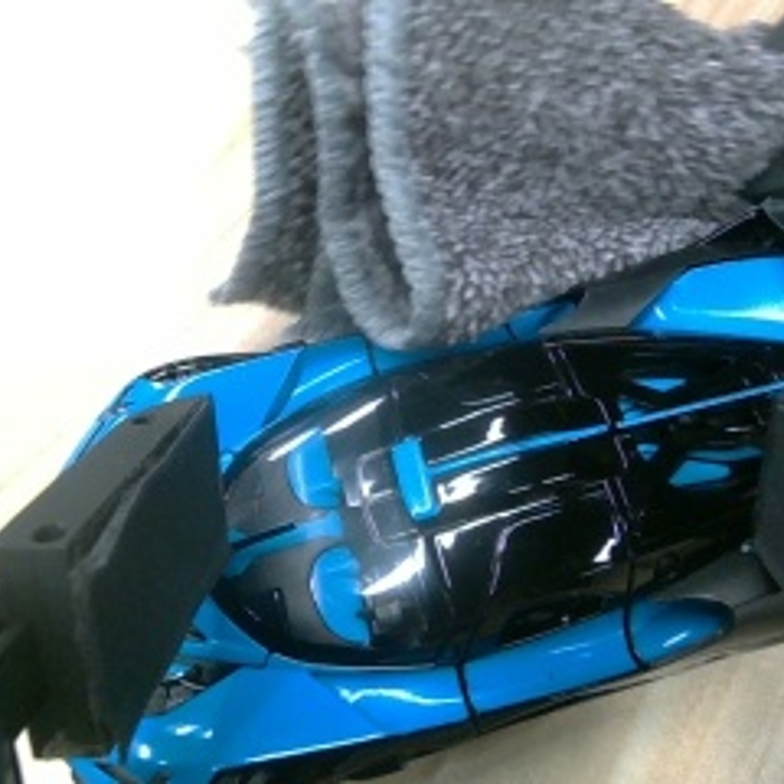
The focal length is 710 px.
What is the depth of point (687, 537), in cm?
9.9
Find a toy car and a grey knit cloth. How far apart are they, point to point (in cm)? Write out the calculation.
Toy car: pixel (491, 488), depth ~ 9.7 cm
Grey knit cloth: pixel (507, 145), depth ~ 11.6 cm
Difference in the image plane ~ 5.4 cm
Depth difference = 11.6 - 9.7 = 1.9 cm
Straight-line distance = sqrt(difference in the image plane**2 + depth difference**2) = sqrt(5.4**2 + 1.9**2) = 5.7 cm
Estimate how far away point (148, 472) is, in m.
0.070
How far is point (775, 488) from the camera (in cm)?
8.5
